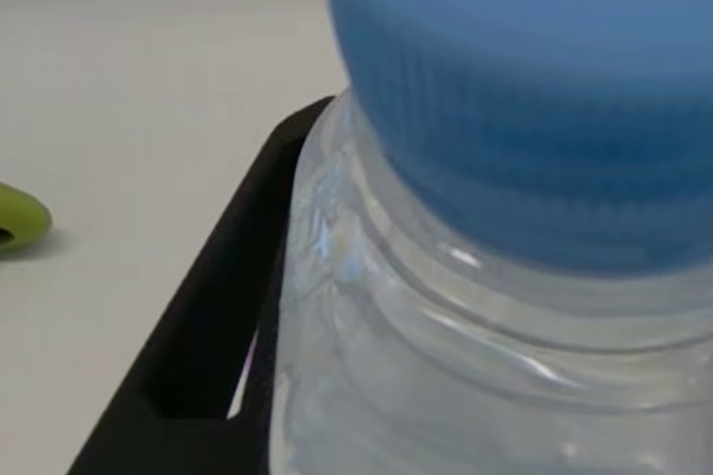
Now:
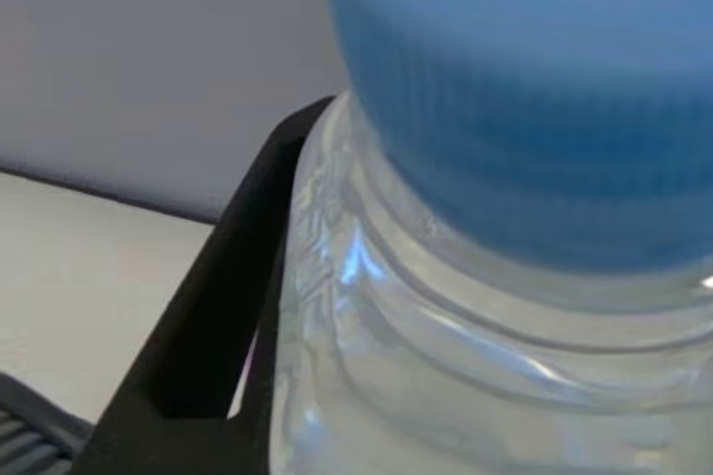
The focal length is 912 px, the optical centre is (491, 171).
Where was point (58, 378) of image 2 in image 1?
out of view
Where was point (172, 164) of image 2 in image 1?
out of view
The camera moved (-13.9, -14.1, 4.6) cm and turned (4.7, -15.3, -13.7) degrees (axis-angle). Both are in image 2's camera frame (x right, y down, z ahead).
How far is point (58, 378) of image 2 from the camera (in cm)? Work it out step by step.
Match in image 1: out of view, so can't triangulate
Depth by eye ≈ 35.5 cm
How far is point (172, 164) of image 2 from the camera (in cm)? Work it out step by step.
Match in image 1: out of view, so can't triangulate
Depth by eye ≈ 38.5 cm
